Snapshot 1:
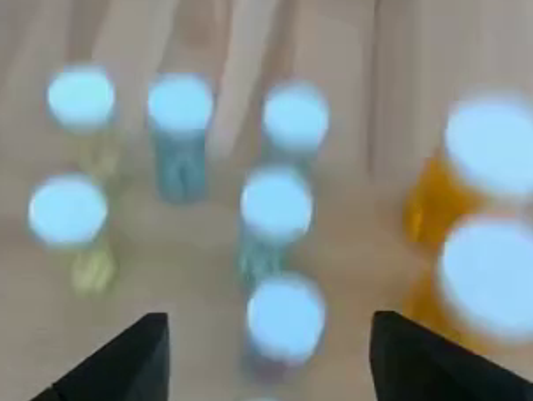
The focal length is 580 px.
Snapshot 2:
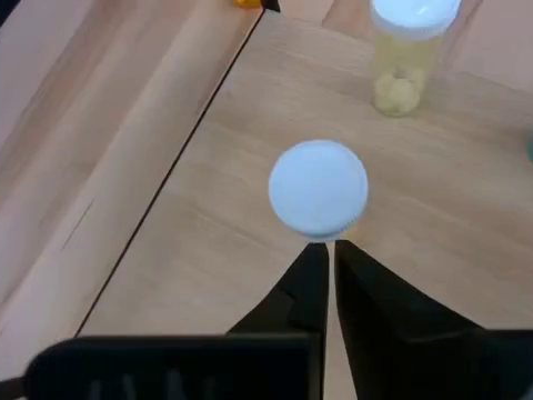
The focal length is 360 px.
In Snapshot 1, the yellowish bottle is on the left.
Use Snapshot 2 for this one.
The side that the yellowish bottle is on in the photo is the right.
